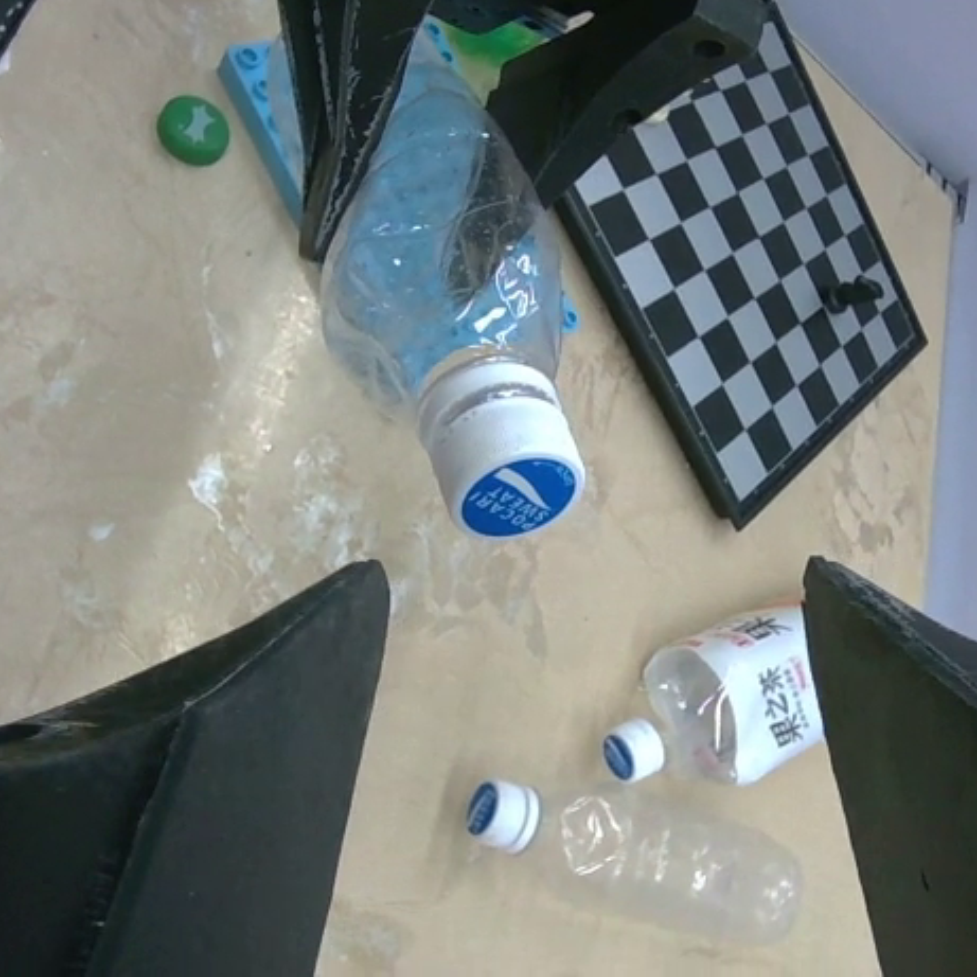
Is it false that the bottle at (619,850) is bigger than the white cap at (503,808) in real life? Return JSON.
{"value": "no"}
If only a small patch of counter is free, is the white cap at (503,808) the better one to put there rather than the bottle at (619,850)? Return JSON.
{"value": "yes"}
